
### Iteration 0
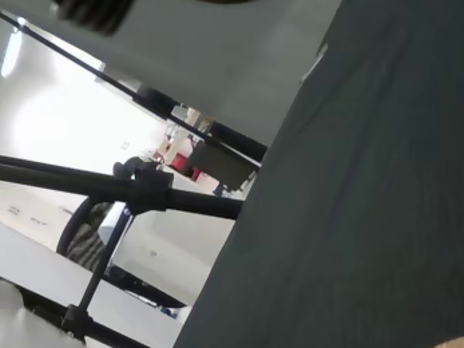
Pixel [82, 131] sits 17.2 feet from the camera.
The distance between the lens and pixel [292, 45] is 5.2 feet.
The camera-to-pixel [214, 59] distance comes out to 5.6 feet.
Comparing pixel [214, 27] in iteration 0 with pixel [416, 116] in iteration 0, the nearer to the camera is pixel [416, 116] in iteration 0.
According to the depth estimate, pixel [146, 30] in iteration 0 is 5.5 feet from the camera.

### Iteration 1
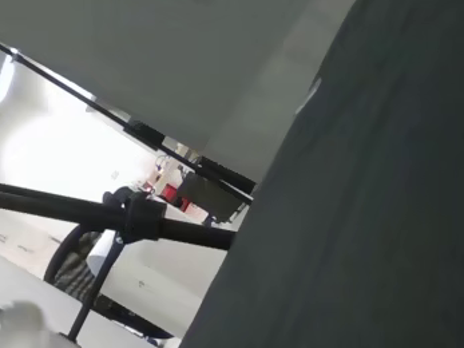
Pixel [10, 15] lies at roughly 5.3 feet from the camera.
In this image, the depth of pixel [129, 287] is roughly 7.5 feet.
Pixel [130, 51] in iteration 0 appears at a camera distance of 5.8 feet.
